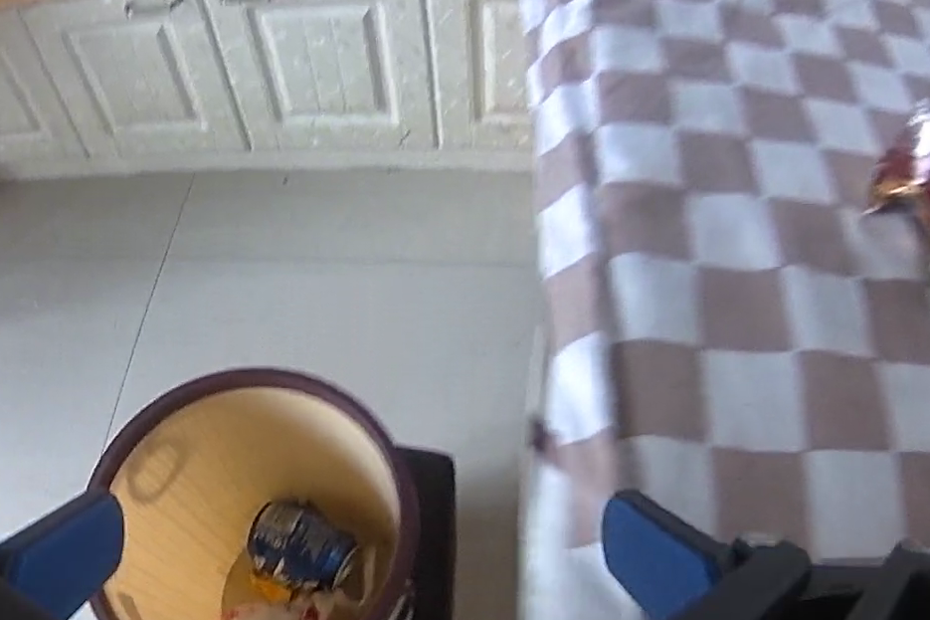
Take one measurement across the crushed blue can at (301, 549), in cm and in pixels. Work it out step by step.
Real span ≈ 7.8 cm
Opposite edges: (286, 587), (317, 509)
Span in the image = sqrt((317 - 286)^2 + (587 - 509)^2) = 84 px
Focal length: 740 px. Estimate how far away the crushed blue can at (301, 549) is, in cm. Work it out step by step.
Depth = focal length * real span / span in the image = 740 * 7.8 / 84 = 68.7 cm
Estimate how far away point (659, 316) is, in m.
0.261
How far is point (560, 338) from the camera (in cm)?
27.4
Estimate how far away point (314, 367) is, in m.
1.134
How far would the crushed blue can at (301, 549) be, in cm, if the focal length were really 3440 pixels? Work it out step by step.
Depth = focal length * real span / span in the image = 3440 * 7.8 / 84 = 319.4 cm
